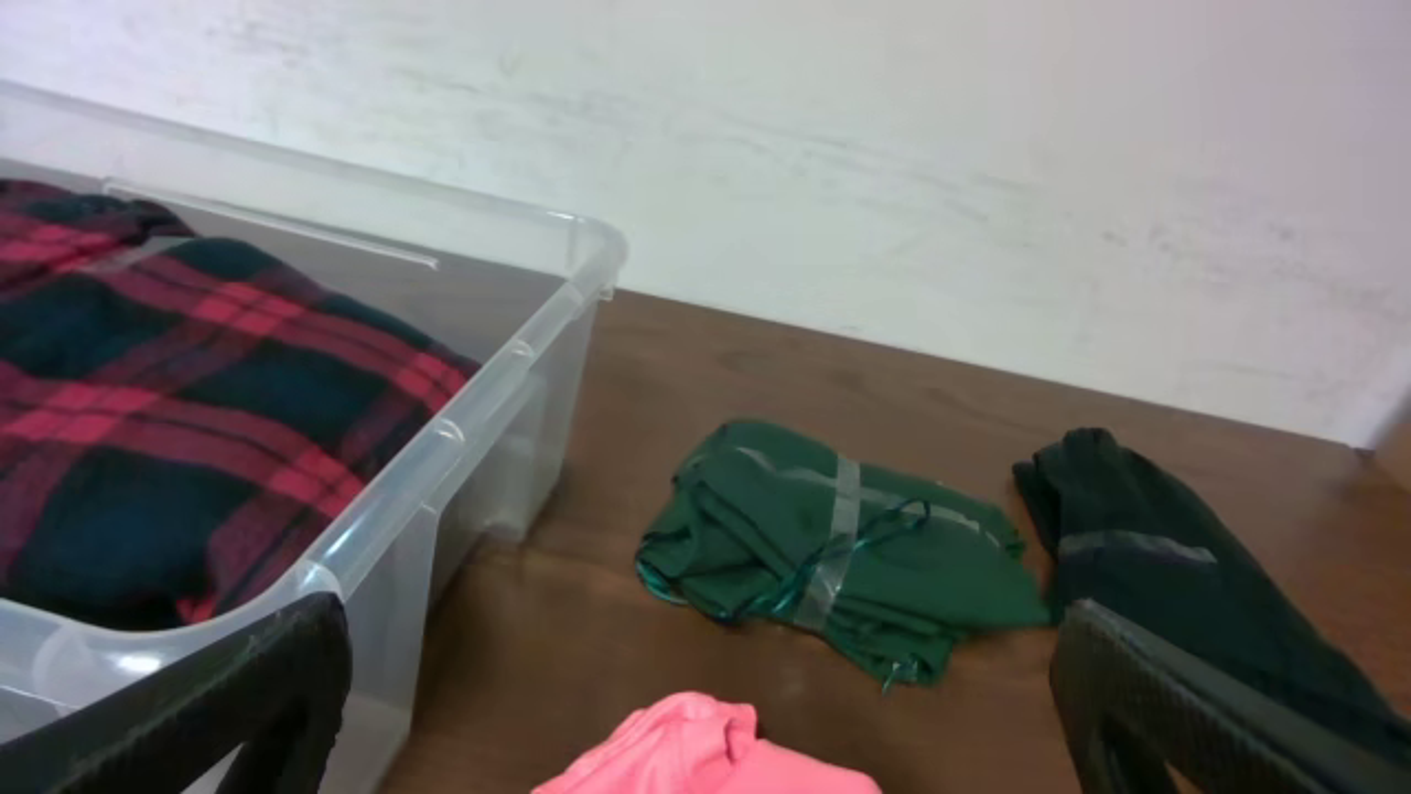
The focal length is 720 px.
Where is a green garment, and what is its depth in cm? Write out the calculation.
Location: (741, 541)
Edge pixels: (675, 495), (1029, 625)
Size in pixels = √((1029 - 675)² + (625 - 495)²) = 377 px
Actual size ≈ 16.4 cm
Distance = focal length · actual size / size in pixels = 720 · 16.4 / 377 = 31.3 cm
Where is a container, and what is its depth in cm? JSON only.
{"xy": [492, 267], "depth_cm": 35.7}
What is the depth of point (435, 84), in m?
0.558
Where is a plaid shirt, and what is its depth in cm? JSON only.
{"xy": [217, 393], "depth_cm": 23.8}
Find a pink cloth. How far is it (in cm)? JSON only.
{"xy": [684, 748], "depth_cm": 23.1}
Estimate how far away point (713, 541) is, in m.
0.317
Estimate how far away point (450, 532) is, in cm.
30.2
